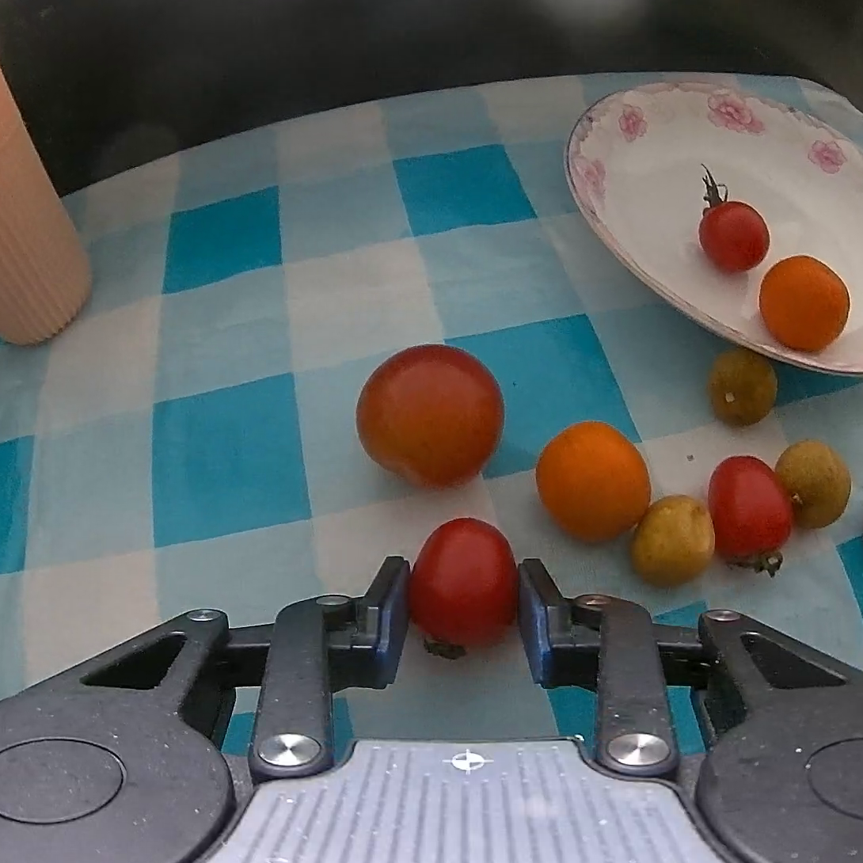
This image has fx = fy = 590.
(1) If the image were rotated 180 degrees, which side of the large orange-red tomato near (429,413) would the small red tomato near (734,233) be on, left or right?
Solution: Left
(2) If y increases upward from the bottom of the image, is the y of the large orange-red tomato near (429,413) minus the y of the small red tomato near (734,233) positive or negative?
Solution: Negative
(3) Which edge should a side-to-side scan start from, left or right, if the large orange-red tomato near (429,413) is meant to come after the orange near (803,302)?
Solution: Right
